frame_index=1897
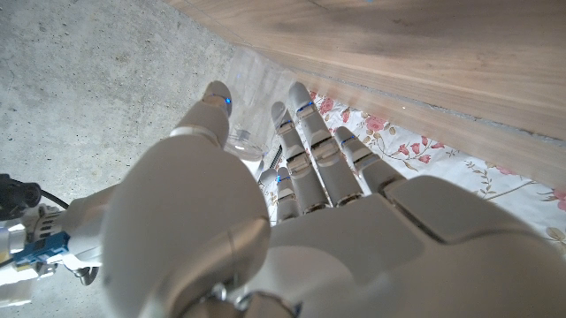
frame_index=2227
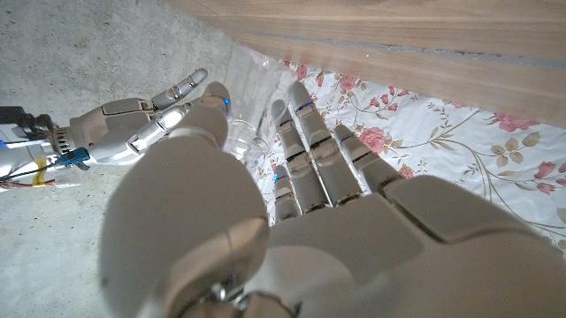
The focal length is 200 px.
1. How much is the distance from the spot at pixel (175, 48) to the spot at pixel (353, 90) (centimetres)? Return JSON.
{"answer_cm": 59.9}
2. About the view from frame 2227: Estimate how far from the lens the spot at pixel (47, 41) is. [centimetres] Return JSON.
{"answer_cm": 49.3}
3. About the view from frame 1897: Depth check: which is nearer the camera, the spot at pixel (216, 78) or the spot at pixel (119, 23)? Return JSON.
{"answer": "spot at pixel (119, 23)"}
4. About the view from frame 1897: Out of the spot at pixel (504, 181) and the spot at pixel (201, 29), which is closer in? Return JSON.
{"answer": "spot at pixel (504, 181)"}
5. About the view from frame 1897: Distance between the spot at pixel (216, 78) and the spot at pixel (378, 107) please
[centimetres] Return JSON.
{"answer_cm": 55.6}
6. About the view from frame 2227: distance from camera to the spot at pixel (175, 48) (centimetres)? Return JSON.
{"answer_cm": 66.2}
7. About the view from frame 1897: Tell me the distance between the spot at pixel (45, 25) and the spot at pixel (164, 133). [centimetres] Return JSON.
{"answer_cm": 34.5}
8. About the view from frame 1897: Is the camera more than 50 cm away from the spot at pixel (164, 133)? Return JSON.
{"answer": true}
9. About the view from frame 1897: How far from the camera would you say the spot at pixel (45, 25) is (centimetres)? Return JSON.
{"answer_cm": 46.9}
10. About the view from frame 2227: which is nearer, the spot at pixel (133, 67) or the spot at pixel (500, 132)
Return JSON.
{"answer": "spot at pixel (500, 132)"}
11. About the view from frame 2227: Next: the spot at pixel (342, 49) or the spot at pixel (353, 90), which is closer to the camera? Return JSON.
{"answer": "spot at pixel (342, 49)"}
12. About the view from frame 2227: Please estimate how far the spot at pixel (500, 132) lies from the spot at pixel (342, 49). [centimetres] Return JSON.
{"answer_cm": 34.6}
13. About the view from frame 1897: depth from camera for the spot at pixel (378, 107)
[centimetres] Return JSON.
{"answer_cm": 42.8}
